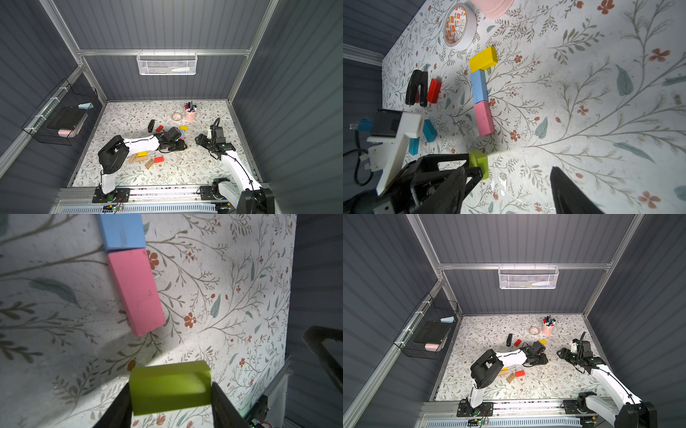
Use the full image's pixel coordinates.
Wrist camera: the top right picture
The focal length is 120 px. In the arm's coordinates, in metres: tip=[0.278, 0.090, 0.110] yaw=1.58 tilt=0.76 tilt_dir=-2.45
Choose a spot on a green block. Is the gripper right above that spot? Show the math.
Green block: pixel (479, 163)
Spot straight below the gripper: (544, 147)
Gap right in the picture ~ -0.082 m
Gap up in the picture ~ -0.022 m
Picture right, in the arm's axes = (cos(yaw), sin(yaw)) = (cos(1.58), sin(1.58)) = (-0.009, 1.000)
Picture up, in the arm's axes = (-sin(yaw), cos(yaw)) = (-1.000, -0.009)
Move = gap right * picture right + gap up * picture up = -0.082 * (-0.009, 1.000) + (-0.022) * (-1.000, -0.009) = (0.023, -0.082) m
Target = tip + move = (0.278, 0.090) + (0.023, -0.082) = (0.301, 0.008) m
Distance to move = sqrt(0.023**2 + (-0.082)**2) = 0.085 m
Lined up (within 0.02 m)? 0.085 >= 0.02, so no
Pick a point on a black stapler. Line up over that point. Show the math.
Black stapler: pixel (416, 87)
Spot straight below the gripper: (544, 147)
Gap right in the picture ~ -0.363 m
Gap up in the picture ~ 0.123 m
Picture right, in the arm's axes = (cos(yaw), sin(yaw)) = (cos(1.58), sin(1.58)) = (-0.009, 1.000)
Picture up, in the arm's axes = (-sin(yaw), cos(yaw)) = (-1.000, -0.009)
Move = gap right * picture right + gap up * picture up = -0.363 * (-0.009, 1.000) + 0.123 * (-1.000, -0.009) = (-0.120, -0.364) m
Target = tip + move = (0.278, 0.090) + (-0.120, -0.364) = (0.158, -0.274) m
Distance to move = sqrt((-0.120)**2 + (-0.364)**2) = 0.383 m
Lined up to begin with (within 0.02 m)? 0.383 >= 0.02, so no
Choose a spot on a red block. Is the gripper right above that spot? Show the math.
Red block: pixel (433, 90)
Spot straight below the gripper: (544, 147)
Gap right in the picture ~ -0.294 m
Gap up in the picture ~ 0.109 m
Picture right, in the arm's axes = (cos(yaw), sin(yaw)) = (cos(1.58), sin(1.58)) = (-0.009, 1.000)
Picture up, in the arm's axes = (-sin(yaw), cos(yaw)) = (-1.000, -0.009)
Move = gap right * picture right + gap up * picture up = -0.294 * (-0.009, 1.000) + 0.109 * (-1.000, -0.009) = (-0.106, -0.295) m
Target = tip + move = (0.278, 0.090) + (-0.106, -0.295) = (0.172, -0.205) m
Distance to move = sqrt((-0.106)**2 + (-0.295)**2) = 0.313 m
Lined up (within 0.02 m)? 0.313 >= 0.02, so no
